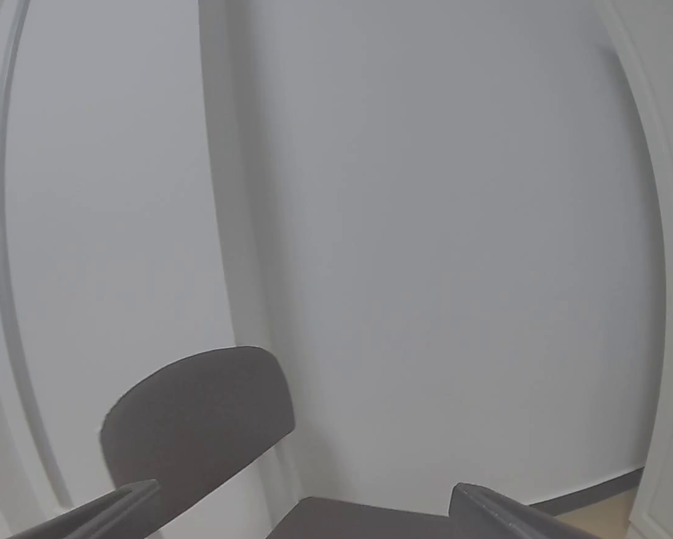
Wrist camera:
[request] please estimate depth for the spot at pixel (460, 137)
[1] 37.8 cm
[2] 82.8 cm
[reply] [2] 82.8 cm
[request] Please tell me the depth of the spot at pixel (445, 441) as seen from the camera.
[1] 34.4 cm
[2] 52.8 cm
[3] 80.8 cm
[reply] [3] 80.8 cm
[request] the depth at the spot at pixel (360, 228)?
[1] 82.9 cm
[2] 155.1 cm
[3] 44.3 cm
[reply] [1] 82.9 cm
[request] Would you say the spot at pixel (130, 403) lies more than 18 cm from where the camera is?
[1] Yes
[2] No
[reply] [1] Yes
[request] Measure the straight-line distance from the spot at pixel (130, 403) to the spot at pixel (445, 441).
[1] 189.4 cm
[2] 82.7 cm
[3] 286.7 cm
[4] 125.2 cm
[reply] [2] 82.7 cm
[request] Please tell me the depth of the spot at pixel (88, 74) as seen from the camera.
[1] 56.8 cm
[2] 39.8 cm
[reply] [1] 56.8 cm
[request] need distance the spot at pixel (460, 137) to the spot at pixel (360, 228)
[1] 19.1 cm
[2] 37.4 cm
[reply] [2] 37.4 cm
